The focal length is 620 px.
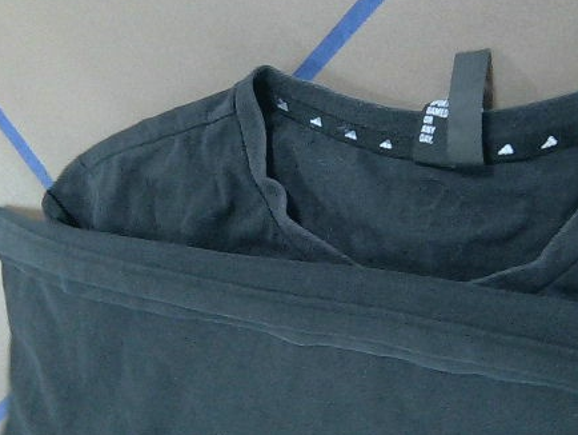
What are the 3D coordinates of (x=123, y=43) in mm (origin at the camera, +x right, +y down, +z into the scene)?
(-98, -103, 377)

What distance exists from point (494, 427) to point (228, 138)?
0.203 m

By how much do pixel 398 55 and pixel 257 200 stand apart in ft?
0.347

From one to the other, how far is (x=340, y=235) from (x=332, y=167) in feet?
0.117

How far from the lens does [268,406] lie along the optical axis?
344 mm

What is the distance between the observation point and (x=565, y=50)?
26.6cm

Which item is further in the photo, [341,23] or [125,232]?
[125,232]

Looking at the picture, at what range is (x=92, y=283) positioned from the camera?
1.276 feet

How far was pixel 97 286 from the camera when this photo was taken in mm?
389

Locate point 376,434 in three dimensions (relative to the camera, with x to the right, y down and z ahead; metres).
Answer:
(0.045, 0.113, 0.315)

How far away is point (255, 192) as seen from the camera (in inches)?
13.26

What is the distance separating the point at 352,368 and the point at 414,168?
0.358 ft

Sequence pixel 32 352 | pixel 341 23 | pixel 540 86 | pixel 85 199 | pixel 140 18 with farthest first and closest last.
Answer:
pixel 32 352 → pixel 85 199 → pixel 140 18 → pixel 341 23 → pixel 540 86

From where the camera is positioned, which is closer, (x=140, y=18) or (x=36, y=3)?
(x=140, y=18)

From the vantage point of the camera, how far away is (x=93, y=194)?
393 millimetres

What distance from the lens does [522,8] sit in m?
0.272

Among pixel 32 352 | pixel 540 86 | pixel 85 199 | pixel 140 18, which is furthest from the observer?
pixel 32 352

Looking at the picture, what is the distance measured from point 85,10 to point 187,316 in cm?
19.5

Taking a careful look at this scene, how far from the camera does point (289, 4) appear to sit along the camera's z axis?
0.324 metres

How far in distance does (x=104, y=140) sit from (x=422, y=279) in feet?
0.705

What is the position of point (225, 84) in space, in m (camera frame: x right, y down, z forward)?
(-0.035, -0.073, 0.348)

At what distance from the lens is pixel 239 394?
351 millimetres

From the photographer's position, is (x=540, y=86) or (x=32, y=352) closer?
(x=540, y=86)
